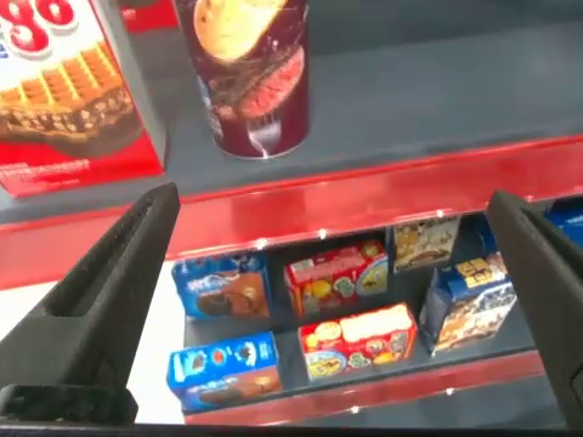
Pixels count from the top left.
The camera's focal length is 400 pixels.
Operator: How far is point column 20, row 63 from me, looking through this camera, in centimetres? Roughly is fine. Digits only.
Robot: 18
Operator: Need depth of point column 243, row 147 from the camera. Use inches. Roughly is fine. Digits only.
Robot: 9
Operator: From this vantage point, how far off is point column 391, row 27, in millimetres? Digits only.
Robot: 335
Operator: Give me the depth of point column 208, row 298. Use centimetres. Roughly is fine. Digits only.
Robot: 56
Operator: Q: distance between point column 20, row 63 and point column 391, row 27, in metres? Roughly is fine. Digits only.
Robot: 0.27
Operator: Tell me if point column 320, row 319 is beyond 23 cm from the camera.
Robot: yes
